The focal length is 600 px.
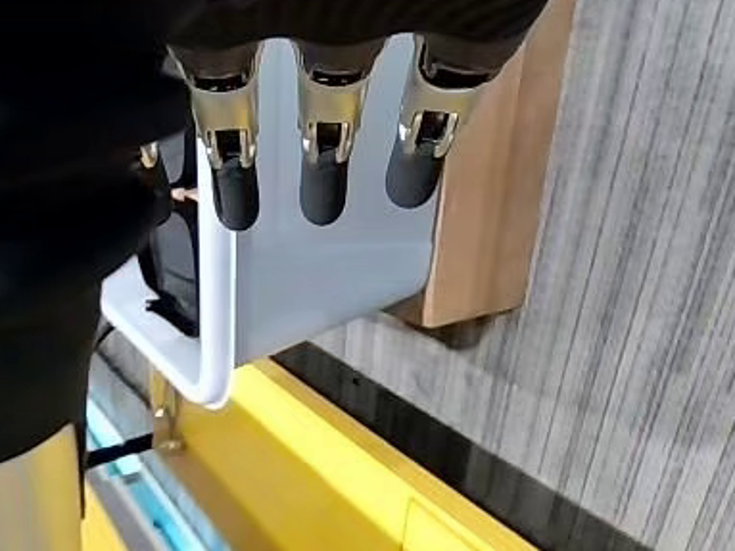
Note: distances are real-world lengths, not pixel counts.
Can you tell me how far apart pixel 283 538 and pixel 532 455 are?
353mm

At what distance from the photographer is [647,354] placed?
0.584 meters

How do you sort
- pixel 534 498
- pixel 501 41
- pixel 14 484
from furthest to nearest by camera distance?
pixel 534 498 → pixel 501 41 → pixel 14 484

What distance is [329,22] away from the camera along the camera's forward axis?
3.30 inches

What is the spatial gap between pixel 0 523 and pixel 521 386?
0.672 meters

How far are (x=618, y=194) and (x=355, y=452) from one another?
35.9 cm

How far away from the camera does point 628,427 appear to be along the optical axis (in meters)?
0.608

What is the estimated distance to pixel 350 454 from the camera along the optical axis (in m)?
0.657

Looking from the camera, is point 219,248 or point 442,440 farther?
point 442,440

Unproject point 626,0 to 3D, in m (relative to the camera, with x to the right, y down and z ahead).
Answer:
(0.210, -0.225, 0.544)

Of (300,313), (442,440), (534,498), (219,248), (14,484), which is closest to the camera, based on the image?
(14,484)

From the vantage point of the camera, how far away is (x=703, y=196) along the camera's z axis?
534 millimetres

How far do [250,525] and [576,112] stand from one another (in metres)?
0.690

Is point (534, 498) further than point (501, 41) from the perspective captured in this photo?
Yes

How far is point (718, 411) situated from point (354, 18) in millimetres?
574

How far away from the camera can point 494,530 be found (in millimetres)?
560

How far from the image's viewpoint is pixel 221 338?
383 mm

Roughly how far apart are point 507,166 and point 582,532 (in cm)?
39.2

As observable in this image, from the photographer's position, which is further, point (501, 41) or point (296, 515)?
point (296, 515)

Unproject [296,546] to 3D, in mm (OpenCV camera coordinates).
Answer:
(-94, 357, 777)

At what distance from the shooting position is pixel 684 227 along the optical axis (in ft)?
1.794

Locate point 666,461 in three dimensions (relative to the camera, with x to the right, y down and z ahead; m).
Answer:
(0.271, 0.172, 0.587)

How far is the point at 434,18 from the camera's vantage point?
88 millimetres
